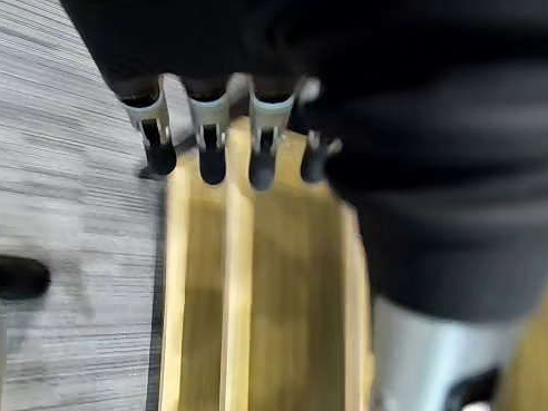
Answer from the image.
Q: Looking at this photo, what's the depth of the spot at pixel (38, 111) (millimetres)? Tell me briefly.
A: From the viewpoint of this photo, the spot at pixel (38, 111) is 560 millimetres away.
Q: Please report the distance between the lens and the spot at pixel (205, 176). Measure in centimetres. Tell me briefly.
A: The spot at pixel (205, 176) is at a depth of 18.2 centimetres.
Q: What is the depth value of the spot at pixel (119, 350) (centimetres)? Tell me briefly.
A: From the lens, the spot at pixel (119, 350) is about 57.9 centimetres away.
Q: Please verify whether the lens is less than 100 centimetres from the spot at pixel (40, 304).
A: yes
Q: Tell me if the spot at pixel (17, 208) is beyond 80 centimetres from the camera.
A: no
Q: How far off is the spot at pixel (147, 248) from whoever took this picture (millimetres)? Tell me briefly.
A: The spot at pixel (147, 248) lies at roughly 633 millimetres from the camera.
